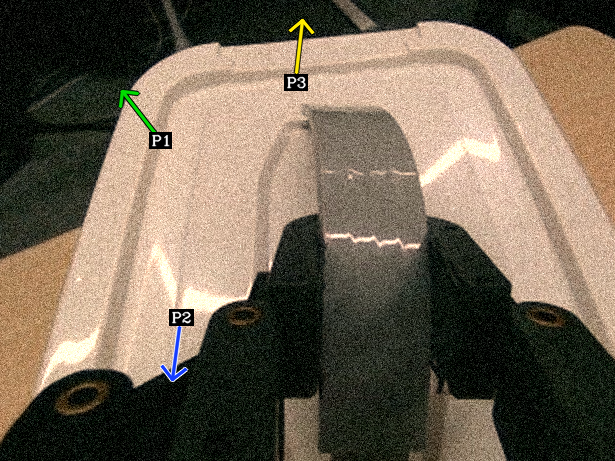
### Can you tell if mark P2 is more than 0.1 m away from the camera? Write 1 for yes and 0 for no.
0

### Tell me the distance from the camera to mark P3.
Roughly 1.87 m.

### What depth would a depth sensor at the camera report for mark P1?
It's 1.71 m away.

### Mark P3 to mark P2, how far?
approx 2.04 m

